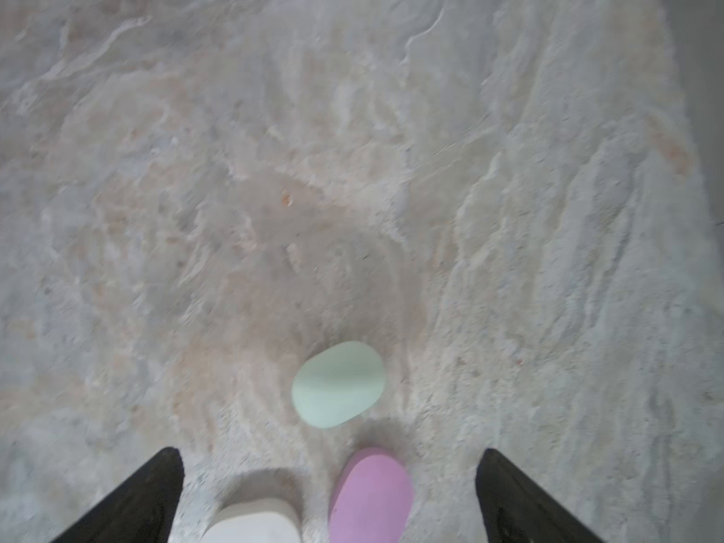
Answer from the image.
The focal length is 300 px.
farther from viewpoint the surface at x=523, y=311 vs the surface at x=229, y=411 - The surface at x=523, y=311.
the surface at x=140, y=118 z-depth - 0.217 metres.
estimated depth of the surface at x=645, y=281 - 0.264 metres.
the surface at x=410, y=469 distance from the surface at x=645, y=281 - 0.224 metres.
camera range to the surface at x=196, y=326 - 0.193 metres.
the surface at x=410, y=469 depth - 0.201 metres.
